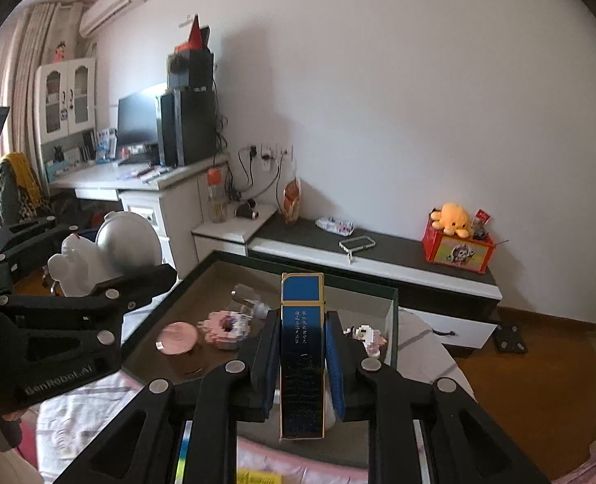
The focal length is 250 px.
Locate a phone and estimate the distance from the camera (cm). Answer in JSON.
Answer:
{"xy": [357, 244], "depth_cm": 111.5}

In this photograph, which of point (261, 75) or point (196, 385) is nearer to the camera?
point (196, 385)

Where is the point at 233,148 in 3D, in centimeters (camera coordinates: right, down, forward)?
(-34.7, -51.3, 127.7)

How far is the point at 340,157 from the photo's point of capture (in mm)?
1144

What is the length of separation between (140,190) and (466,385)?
1189 mm

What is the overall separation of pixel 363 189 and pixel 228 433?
122.1 cm

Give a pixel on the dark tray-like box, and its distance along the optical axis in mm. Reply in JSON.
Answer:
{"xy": [392, 303], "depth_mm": 316}

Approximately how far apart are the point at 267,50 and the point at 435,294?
54.79 inches

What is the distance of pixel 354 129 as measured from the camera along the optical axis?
1065 mm

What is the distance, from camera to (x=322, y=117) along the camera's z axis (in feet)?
3.541

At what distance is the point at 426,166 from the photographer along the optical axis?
3.391 feet

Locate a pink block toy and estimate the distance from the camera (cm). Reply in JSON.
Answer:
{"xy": [226, 329], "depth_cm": 27.5}

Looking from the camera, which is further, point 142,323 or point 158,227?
point 158,227

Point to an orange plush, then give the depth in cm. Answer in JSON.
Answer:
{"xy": [452, 218], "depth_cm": 92.7}

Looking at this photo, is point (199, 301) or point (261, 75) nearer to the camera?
point (199, 301)

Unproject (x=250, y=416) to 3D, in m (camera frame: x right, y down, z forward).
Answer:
(-0.015, 0.052, 0.062)

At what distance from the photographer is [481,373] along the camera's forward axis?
0.886 metres

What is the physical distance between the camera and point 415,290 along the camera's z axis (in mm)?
980

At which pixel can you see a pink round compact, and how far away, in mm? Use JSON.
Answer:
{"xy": [176, 338], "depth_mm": 227}

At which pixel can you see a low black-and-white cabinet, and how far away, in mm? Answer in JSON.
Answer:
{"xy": [387, 261], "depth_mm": 1021}

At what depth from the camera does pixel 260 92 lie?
109.6cm

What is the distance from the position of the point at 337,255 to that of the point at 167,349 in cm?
88.3

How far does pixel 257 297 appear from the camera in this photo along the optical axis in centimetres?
31.6
